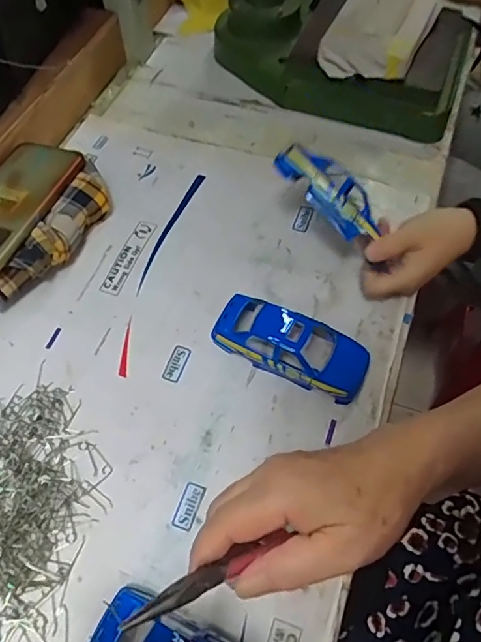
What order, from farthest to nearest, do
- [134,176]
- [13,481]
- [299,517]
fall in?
1. [134,176]
2. [13,481]
3. [299,517]

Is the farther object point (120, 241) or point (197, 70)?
point (197, 70)

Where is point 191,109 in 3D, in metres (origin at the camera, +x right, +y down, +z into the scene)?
(-0.058, -0.250, 0.601)

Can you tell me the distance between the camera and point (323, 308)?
0.471 metres

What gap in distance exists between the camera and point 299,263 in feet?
1.600

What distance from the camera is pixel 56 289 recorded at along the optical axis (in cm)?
48.1

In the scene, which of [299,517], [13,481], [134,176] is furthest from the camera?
[134,176]

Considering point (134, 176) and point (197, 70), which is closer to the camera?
point (134, 176)

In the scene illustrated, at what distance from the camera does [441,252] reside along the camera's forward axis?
42.3cm

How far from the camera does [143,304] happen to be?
0.466 m

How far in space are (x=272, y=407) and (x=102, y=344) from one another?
0.525 feet

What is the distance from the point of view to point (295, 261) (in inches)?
19.26

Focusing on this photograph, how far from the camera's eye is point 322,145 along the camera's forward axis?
23.33 inches

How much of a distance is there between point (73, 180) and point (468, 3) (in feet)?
1.945

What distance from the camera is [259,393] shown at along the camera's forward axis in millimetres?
424

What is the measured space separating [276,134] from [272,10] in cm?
14.6

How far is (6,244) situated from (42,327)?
0.078 meters

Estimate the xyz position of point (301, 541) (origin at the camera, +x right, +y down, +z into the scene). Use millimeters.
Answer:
(31, 111, 258)

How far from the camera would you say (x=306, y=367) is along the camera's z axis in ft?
1.332

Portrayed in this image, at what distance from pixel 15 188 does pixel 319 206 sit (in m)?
0.278

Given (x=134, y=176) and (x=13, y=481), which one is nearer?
(x=13, y=481)

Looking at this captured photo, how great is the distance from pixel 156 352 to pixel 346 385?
16.4 centimetres

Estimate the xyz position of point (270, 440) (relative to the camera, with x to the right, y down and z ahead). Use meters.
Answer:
(0.024, 0.095, 0.406)
